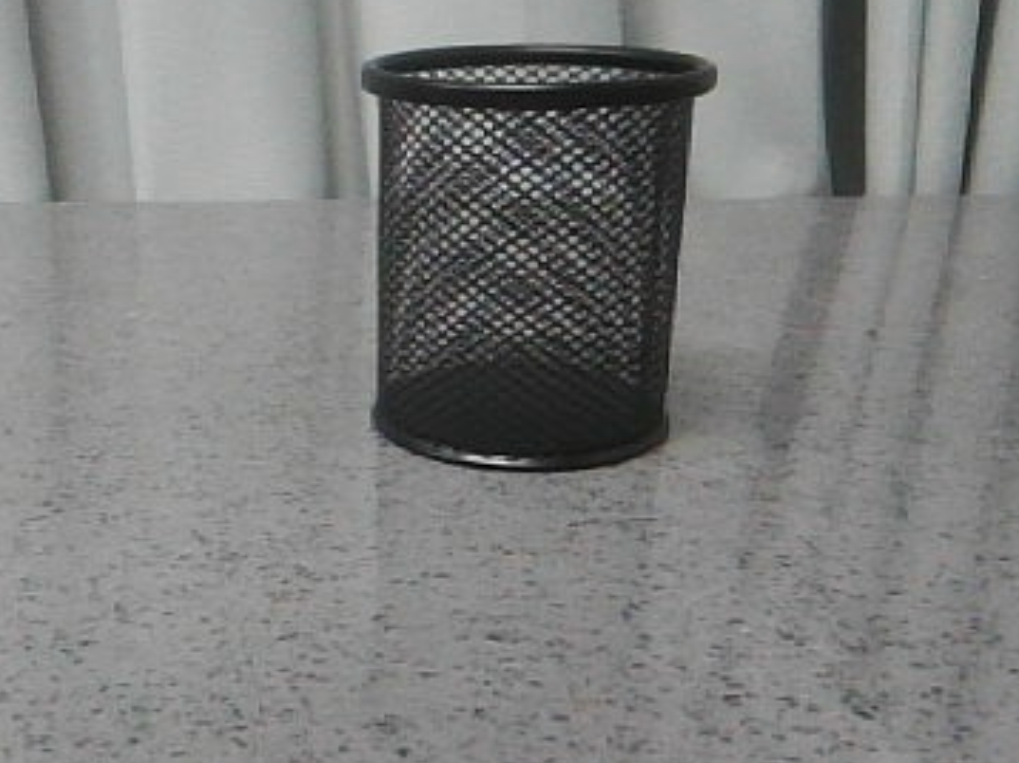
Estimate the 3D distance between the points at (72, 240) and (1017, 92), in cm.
47.6
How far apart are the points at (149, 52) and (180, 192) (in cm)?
6.5
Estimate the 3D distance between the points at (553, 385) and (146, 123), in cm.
38.0
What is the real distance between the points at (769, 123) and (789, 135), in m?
0.01
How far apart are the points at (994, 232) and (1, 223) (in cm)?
49.6
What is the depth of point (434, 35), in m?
0.65
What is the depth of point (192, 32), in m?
0.64
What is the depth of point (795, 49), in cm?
68.2
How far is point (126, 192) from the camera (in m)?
0.71
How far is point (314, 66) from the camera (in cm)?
67.2
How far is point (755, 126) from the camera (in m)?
0.70
